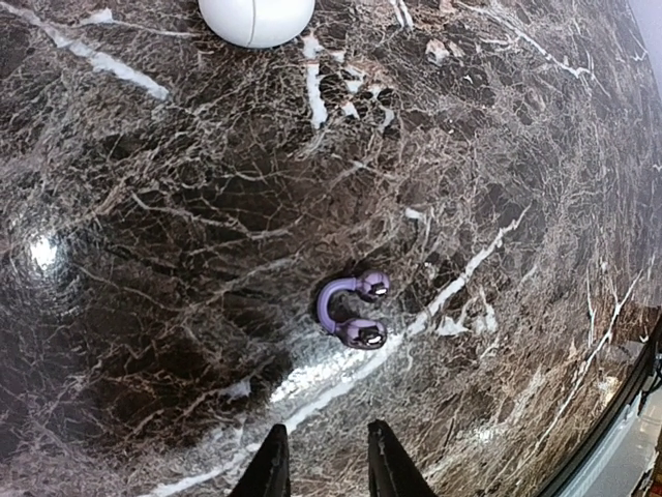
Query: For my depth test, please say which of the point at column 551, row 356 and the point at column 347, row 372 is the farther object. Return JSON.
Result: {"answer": "point at column 551, row 356"}
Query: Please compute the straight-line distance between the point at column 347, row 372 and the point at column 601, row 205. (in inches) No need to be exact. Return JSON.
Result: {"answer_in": 10}
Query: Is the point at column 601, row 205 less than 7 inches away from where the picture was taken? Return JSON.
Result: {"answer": false}
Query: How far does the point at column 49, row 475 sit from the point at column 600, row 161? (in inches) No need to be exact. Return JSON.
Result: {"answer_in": 15}
